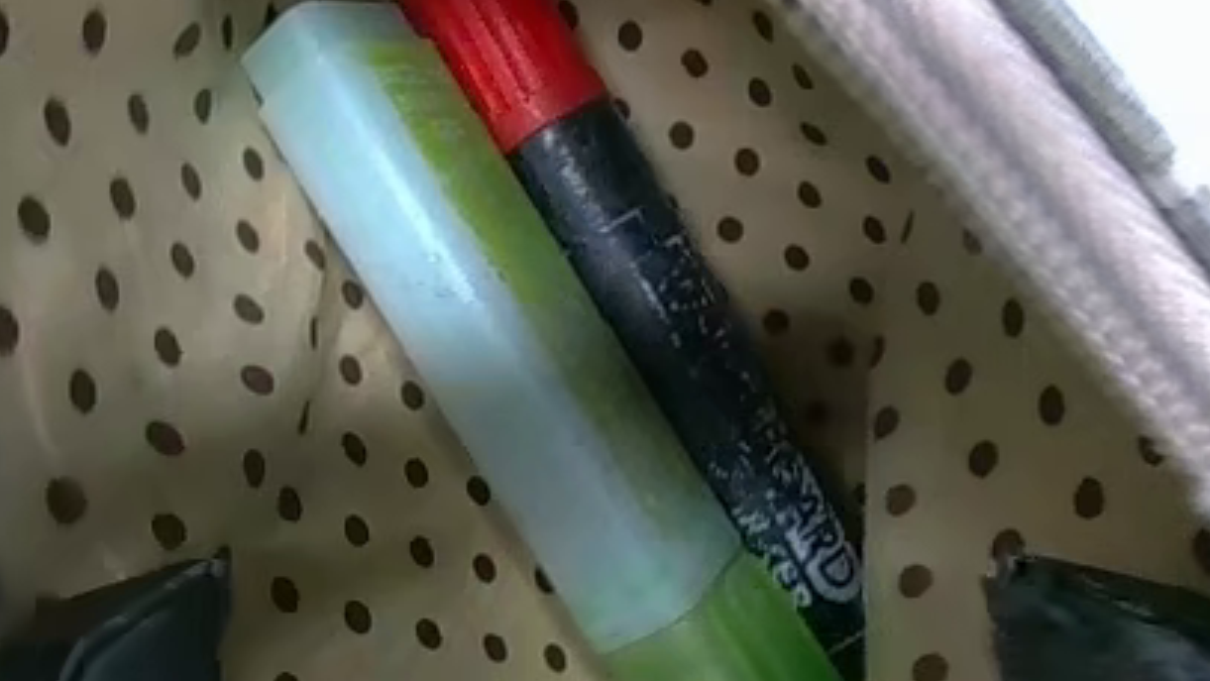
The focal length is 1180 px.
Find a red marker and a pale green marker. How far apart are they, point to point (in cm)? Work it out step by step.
Red marker: pixel (616, 227), depth ~ 16.8 cm
Pale green marker: pixel (542, 423), depth ~ 16.0 cm
Difference across the image ~ 3.1 cm
Depth difference = 16.8 - 16.0 = 0.8 cm
Total distance = sqrt(difference across the image**2 + depth difference**2) = sqrt(3.1**2 + 0.8**2) = 3.2 cm
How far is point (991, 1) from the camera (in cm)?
6.3
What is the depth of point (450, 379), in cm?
16.1
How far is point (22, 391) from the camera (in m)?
0.09
